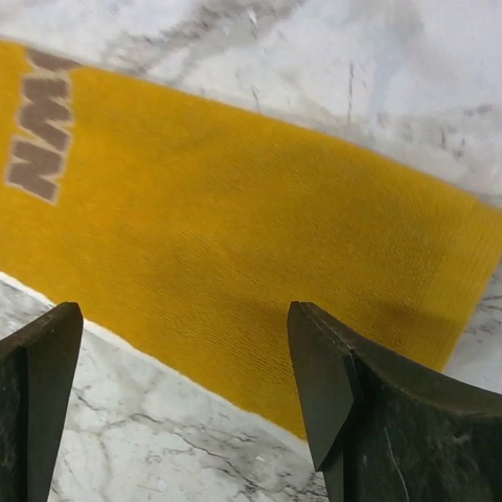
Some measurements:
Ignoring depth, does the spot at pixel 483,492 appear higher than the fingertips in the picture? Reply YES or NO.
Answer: NO
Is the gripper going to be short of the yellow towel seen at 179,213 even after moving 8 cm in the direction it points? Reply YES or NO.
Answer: NO
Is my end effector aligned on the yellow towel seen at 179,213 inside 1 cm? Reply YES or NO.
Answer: NO
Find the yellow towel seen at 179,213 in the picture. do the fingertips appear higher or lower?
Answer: lower
